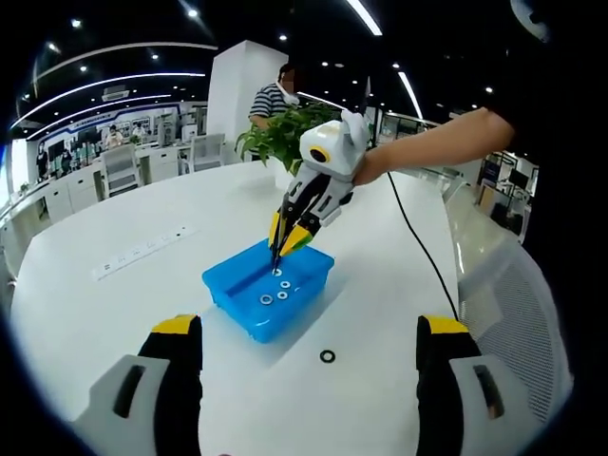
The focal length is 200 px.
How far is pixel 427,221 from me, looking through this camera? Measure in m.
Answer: 0.644 m.
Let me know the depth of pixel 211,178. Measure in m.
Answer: 0.840 m.
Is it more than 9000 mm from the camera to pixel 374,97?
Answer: No.
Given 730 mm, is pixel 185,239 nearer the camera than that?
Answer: Yes.
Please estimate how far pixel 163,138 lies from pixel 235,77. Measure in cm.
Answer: 145.8 cm.
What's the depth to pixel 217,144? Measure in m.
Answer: 2.304 m.
